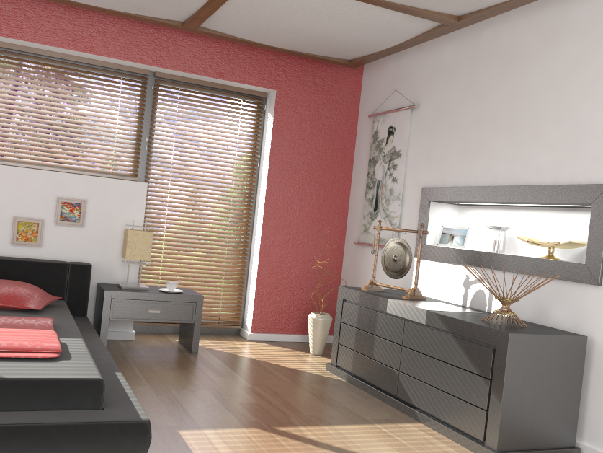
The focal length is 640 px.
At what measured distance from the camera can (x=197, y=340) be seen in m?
4.59

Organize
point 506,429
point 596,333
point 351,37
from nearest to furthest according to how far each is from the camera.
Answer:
point 506,429, point 596,333, point 351,37

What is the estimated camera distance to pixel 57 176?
457 centimetres

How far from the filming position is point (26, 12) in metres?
4.53

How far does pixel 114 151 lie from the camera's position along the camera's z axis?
16.6 ft

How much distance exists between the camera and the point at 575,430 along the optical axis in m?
3.19

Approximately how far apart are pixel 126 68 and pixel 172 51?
387 mm

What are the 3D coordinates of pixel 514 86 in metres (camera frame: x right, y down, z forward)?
(1.29, -0.85, 3.93)

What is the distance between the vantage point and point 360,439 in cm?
309

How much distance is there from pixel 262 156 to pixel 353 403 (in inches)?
97.7

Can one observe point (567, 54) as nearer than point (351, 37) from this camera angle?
Yes

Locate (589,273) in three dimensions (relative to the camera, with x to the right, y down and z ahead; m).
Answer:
(1.46, 0.24, 3.27)

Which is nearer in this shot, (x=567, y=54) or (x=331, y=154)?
(x=567, y=54)

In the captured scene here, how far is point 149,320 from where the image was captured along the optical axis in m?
4.44

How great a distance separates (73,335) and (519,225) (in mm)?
2772

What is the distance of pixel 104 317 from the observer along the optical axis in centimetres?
432

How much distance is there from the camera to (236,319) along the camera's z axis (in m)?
5.48

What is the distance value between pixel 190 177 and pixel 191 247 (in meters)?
0.58

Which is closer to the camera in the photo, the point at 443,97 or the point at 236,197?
the point at 443,97

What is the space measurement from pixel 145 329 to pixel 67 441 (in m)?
2.89

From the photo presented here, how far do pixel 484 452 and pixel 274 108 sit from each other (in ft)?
10.8

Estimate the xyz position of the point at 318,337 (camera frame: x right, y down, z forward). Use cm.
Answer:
(13, 87, 500)

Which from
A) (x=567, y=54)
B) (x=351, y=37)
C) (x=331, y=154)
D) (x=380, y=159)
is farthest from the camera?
(x=331, y=154)
